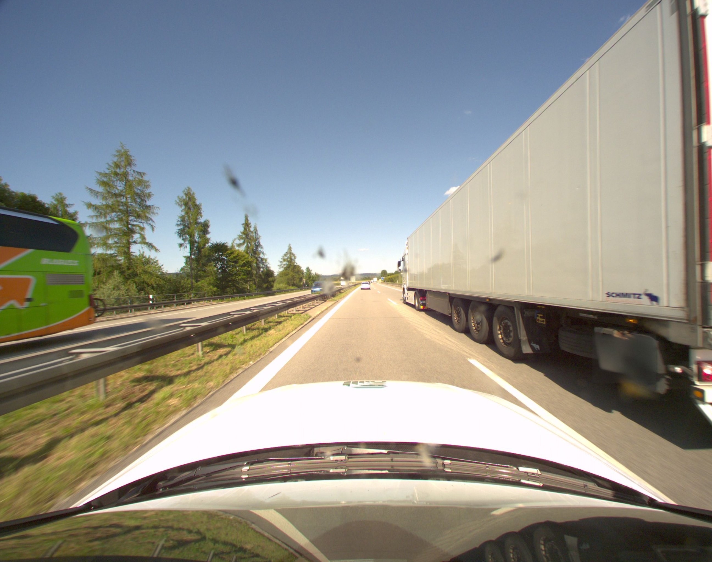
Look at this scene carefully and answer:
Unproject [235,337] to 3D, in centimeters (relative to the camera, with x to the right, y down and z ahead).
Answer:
(-329, 149, 697)

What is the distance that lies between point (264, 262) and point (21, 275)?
4170 centimetres

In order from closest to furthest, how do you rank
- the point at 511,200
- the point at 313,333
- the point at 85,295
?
the point at 511,200, the point at 313,333, the point at 85,295

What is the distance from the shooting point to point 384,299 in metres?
20.9

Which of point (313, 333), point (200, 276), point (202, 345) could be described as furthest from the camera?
point (200, 276)

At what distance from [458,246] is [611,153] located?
449cm

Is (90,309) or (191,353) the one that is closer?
(191,353)

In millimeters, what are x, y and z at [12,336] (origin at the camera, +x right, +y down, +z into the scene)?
(-9327, 1494, 7123)

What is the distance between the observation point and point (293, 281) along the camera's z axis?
7041cm

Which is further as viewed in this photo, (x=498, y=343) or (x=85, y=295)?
(x=85, y=295)

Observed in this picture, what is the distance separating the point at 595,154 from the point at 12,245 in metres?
13.0

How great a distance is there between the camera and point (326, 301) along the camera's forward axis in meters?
19.1

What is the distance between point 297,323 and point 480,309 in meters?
5.68

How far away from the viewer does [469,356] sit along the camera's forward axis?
5139 mm

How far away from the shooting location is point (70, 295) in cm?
862

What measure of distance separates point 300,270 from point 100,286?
62.7 meters

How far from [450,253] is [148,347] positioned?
7258 mm

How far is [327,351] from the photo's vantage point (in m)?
5.78

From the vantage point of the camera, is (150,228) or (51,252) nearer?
(51,252)

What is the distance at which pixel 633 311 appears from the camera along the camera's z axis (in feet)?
8.45

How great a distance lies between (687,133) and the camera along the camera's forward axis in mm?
2129

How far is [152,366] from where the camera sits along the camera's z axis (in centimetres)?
466

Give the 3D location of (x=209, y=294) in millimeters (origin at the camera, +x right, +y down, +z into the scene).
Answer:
(-17205, 1699, 30187)
